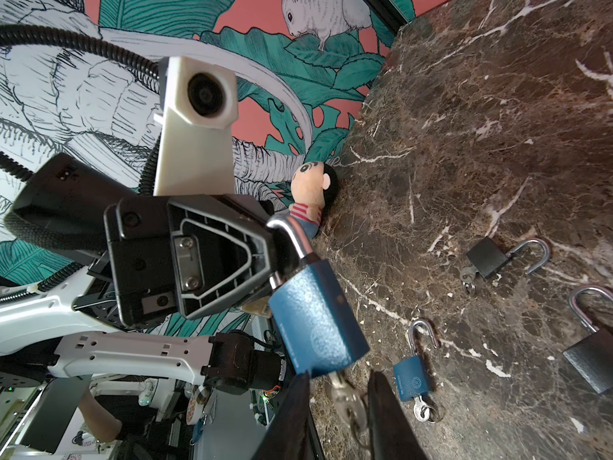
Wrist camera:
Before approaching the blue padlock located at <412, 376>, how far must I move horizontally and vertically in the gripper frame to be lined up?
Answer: The sideways and vertical offset from the gripper's axis to the blue padlock located at <412, 376> is 0.084 metres to the right and 0.161 metres down.
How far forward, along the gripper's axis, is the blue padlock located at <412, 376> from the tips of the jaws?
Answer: That'd be 0.123 metres.
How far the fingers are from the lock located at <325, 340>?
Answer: 0.020 metres away.
